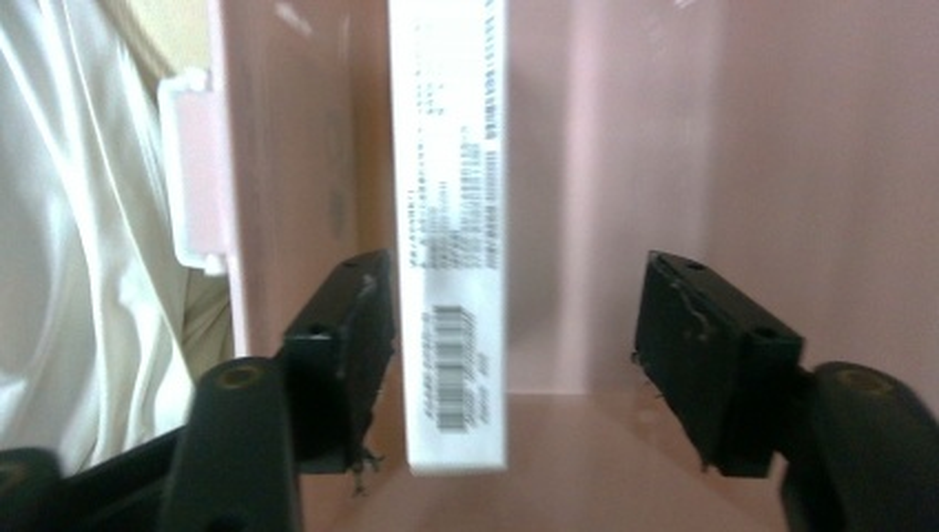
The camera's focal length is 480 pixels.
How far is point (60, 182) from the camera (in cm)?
22.3
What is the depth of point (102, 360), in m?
0.243
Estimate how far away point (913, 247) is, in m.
0.216
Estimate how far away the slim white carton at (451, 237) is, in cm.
11.0
